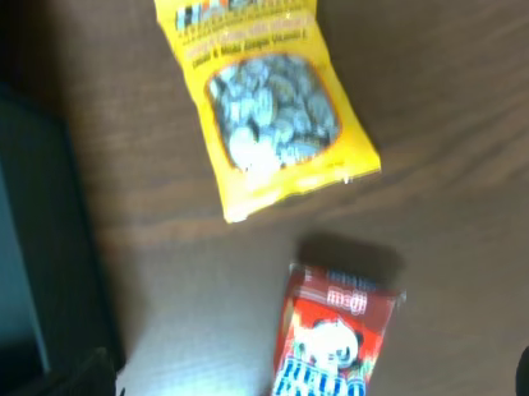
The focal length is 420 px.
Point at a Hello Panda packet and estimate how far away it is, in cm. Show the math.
Pixel: (337, 308)
Opposite edges: (275, 361), (366, 385)
Size in pixels = sqrt((366 - 275)^2 + (385 - 361)^2) = 94 px
Actual size ≈ 5.6 cm
Distance from the camera = focal length * actual size / size in pixels = 420 * 5.6 / 94 = 25.0 cm
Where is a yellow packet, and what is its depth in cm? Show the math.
Pixel: (290, 146)
Opposite edges: (198, 110), (331, 65)
Size in pixels = sqrt((331 - 198)^2 + (110 - 65)^2) = 140 px
Actual size ≈ 9.3 cm
Distance from the camera = focal length * actual size / size in pixels = 420 * 9.3 / 140 = 27.9 cm
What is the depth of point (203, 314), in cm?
29.2
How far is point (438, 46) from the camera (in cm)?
30.3
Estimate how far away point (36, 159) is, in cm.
24.5
